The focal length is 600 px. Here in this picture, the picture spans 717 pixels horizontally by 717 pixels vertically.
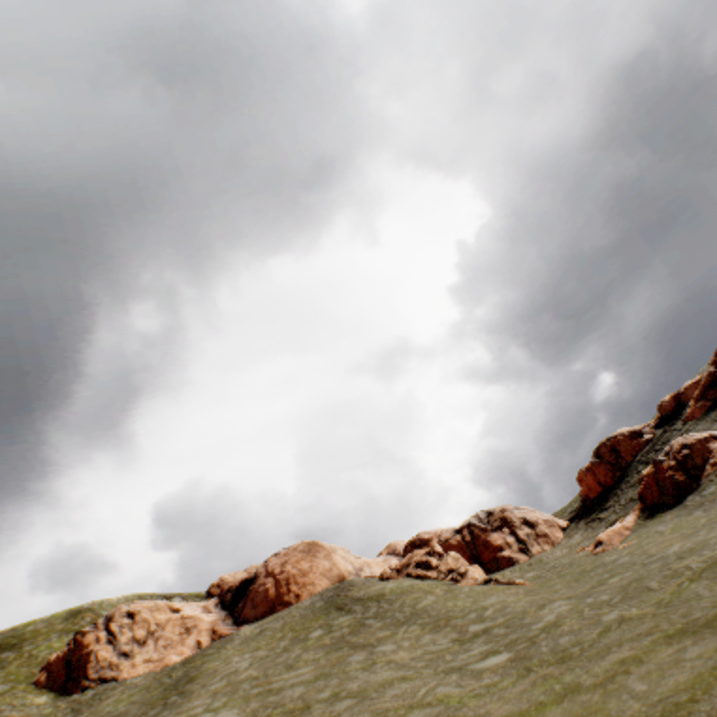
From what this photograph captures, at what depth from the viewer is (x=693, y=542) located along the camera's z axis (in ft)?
67.9

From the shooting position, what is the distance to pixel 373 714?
54.0 ft

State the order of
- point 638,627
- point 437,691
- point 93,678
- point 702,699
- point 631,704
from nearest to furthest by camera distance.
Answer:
point 702,699
point 631,704
point 638,627
point 437,691
point 93,678

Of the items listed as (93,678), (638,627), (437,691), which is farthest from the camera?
(93,678)

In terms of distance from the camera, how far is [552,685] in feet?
45.9

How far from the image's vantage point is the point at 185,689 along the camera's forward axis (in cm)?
2843

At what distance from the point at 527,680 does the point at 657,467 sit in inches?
849

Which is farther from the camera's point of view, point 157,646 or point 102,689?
point 157,646

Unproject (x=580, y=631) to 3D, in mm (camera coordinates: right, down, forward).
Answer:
(7008, 8631, 17279)

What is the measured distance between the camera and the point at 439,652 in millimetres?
21513

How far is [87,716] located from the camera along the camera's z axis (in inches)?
1310

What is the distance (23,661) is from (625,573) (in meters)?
55.6

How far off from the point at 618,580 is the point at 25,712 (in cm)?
3990

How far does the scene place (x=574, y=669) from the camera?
47.3 feet

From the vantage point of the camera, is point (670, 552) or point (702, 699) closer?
point (702, 699)

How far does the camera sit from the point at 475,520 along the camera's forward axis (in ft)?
147

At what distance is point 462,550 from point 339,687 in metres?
23.9

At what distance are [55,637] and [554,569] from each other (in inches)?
2052

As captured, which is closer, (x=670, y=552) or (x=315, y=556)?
(x=670, y=552)

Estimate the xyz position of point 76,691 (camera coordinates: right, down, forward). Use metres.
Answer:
(-19.50, 23.66, 42.04)

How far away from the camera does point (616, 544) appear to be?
29824 mm

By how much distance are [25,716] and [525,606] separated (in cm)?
3513

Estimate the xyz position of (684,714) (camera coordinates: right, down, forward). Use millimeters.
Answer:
(5815, 6366, 9425)
